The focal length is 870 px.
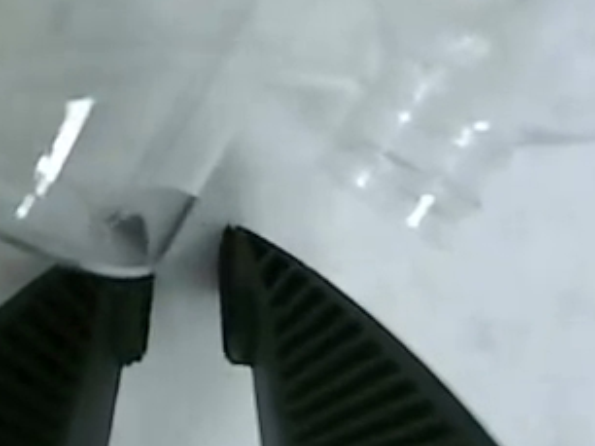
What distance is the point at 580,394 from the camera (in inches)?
6.92

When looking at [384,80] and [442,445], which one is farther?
[384,80]

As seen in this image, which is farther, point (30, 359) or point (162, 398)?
point (162, 398)

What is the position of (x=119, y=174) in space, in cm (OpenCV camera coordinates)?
(-2.9, -0.8, 14.1)

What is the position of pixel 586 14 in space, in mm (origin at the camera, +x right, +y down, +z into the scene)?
(49, -35, 150)

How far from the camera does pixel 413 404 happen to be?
100 millimetres

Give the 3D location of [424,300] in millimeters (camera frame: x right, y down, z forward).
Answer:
(23, 14, 164)

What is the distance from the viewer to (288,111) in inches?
5.86

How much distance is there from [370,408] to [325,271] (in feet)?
0.195

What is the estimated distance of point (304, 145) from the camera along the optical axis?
0.496ft

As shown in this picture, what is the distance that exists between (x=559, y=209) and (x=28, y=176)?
0.095 metres

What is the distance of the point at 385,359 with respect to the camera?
0.106m

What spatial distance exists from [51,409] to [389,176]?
3.11 inches

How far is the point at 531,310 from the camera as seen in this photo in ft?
0.554

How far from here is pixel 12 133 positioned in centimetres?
13.5

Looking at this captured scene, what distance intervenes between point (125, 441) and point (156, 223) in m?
0.040

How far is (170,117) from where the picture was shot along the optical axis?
0.463 feet

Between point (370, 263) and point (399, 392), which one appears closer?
point (399, 392)

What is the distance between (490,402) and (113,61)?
0.096 metres

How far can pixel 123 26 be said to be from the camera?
5.23 inches

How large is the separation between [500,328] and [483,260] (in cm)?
1.4
